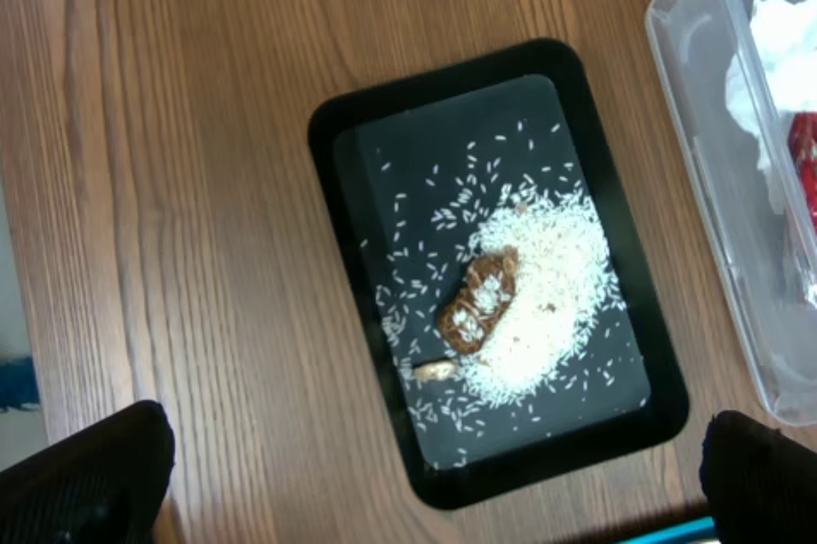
Q1. Say whether the black tray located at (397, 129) is left of the gripper.
(1) Yes (2) No
A1. (1)

Q2. How far forward until the jaws are level with the black tray?
(1) 290.7 cm (2) 66.7 cm (3) 31.9 cm (4) 139.2 cm
A2. (3)

